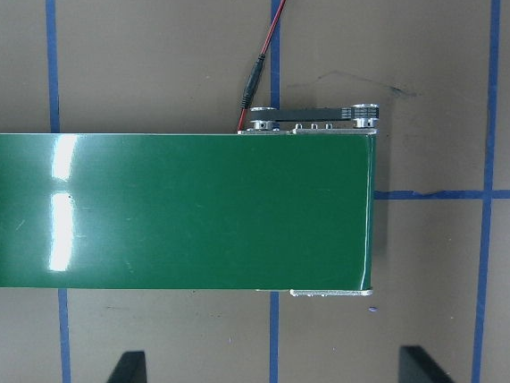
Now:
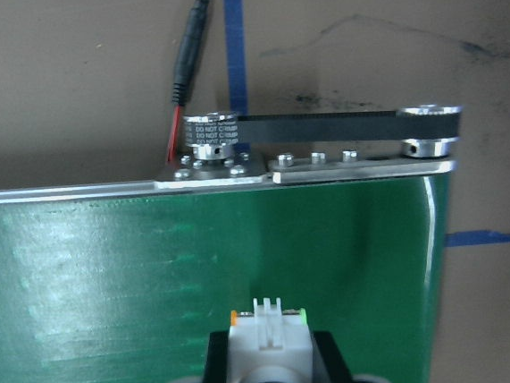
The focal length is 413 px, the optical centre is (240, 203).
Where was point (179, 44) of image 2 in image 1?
[247, 79]
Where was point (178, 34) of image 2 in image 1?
[247, 74]
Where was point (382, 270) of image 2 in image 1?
[343, 184]
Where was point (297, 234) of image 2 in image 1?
[302, 161]
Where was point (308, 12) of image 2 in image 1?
[312, 68]
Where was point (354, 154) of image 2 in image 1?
[330, 125]
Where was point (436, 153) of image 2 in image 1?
[368, 125]
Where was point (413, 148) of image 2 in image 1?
[357, 123]
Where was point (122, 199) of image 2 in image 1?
[221, 138]
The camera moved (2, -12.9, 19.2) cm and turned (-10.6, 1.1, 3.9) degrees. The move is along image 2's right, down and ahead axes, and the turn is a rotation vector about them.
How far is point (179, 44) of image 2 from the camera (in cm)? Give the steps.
Match in image 1: (247, 79)
Lens distortion: small
With the camera's turn undone = (247, 79) rotated by (10.6, -1.1, -3.9) degrees = (227, -10)
Disparity in y = -10 − 44 = -54 px
Pixels from centre = -10 − 203 = -213 px
Depth = (focal length × move down − pixels from centre × move ahead) ÷ disparity = (413 × (-12.9) − (-213) × 19.2) ÷ (-54) = (-5327.7 − (-4089.6)) ÷ (-54) = -1238.1 ÷ (-54) = 22.9 cm
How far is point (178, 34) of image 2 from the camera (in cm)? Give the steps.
Match in image 1: (247, 74)
Lens distortion: small
With the camera's turn undone = (247, 74) rotated by (10.6, -1.1, -3.9) degrees = (227, -16)
Disparity in y = -16 − 34 = -50 px
Pixels from centre = -16 − 203 = -219 px
Depth = (focal length × move down − pixels from centre × move ahead) ÷ disparity = (413 × (-12.9) − (-219) × 19.2) ÷ (-50) = (-5327.7 − (-4204.8)) ÷ (-50) = -1122.9 ÷ (-50) = 22.5 cm
